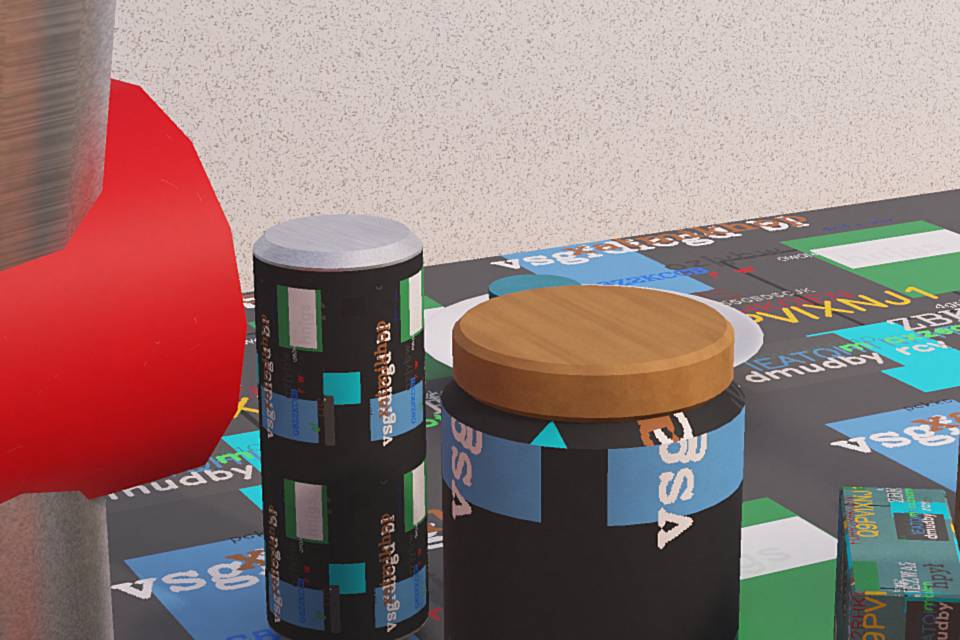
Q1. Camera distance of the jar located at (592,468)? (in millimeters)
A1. Around 561 mm.

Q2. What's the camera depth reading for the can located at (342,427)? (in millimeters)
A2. 702 mm.

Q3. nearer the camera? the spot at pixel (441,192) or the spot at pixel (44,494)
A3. I'd say the spot at pixel (44,494).

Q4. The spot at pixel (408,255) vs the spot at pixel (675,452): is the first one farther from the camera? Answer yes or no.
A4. yes

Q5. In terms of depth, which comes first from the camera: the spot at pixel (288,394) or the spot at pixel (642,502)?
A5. The spot at pixel (642,502) is nearer the lens.

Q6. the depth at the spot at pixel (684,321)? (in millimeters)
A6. It's roughly 592 mm from the lens.

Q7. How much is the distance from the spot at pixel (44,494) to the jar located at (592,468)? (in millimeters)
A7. They're about 133 mm apart.

